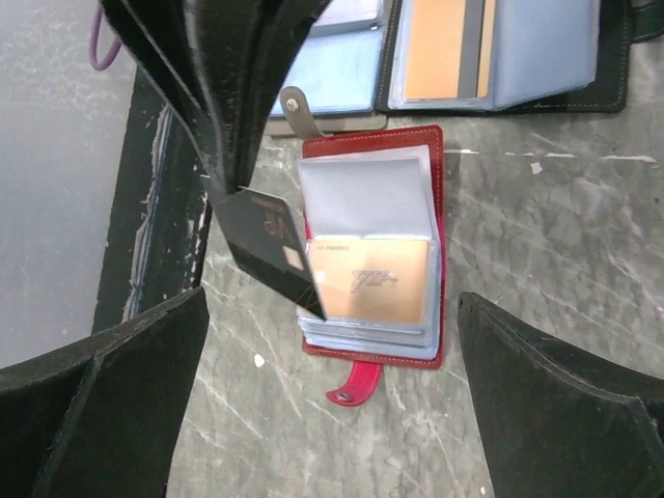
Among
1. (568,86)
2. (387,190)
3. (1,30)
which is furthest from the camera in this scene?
(1,30)

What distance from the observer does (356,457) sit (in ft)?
1.024

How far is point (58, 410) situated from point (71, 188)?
0.476 meters

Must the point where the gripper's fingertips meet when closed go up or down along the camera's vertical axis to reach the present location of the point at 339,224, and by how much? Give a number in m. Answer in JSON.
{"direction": "up", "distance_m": 0.035}

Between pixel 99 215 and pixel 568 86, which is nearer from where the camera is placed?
pixel 568 86

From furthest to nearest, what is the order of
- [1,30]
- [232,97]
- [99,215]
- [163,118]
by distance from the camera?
1. [1,30]
2. [99,215]
3. [163,118]
4. [232,97]

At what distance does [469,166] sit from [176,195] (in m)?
0.262

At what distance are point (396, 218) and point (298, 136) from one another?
0.102 meters

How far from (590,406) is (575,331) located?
21.9 cm

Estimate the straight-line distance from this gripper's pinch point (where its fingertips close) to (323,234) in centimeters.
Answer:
18.0

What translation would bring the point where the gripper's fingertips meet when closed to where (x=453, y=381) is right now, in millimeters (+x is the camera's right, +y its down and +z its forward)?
(79, 67, 138)

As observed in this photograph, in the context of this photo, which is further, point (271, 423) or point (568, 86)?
point (271, 423)

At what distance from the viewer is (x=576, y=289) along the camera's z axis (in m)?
0.260

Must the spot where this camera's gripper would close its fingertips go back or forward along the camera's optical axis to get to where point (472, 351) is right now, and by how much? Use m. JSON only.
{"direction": "back", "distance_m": 0.020}

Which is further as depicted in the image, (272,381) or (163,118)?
(163,118)

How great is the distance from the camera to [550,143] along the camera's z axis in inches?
10.80

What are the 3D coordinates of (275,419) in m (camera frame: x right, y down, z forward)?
(-0.043, 0.130, 0.345)

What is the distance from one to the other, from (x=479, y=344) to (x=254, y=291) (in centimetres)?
26.4

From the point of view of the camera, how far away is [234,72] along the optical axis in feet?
0.448

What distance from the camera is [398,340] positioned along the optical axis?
29.0 cm

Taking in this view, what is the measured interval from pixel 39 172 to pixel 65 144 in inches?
2.00

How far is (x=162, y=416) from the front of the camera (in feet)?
0.383

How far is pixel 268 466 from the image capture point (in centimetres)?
34.4

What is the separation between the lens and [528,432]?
0.295 feet

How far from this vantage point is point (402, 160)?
0.280 metres

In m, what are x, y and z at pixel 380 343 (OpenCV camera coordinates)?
(0.032, 0.063, 0.298)

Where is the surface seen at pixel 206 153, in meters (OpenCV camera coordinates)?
(-0.050, -0.038, 0.180)
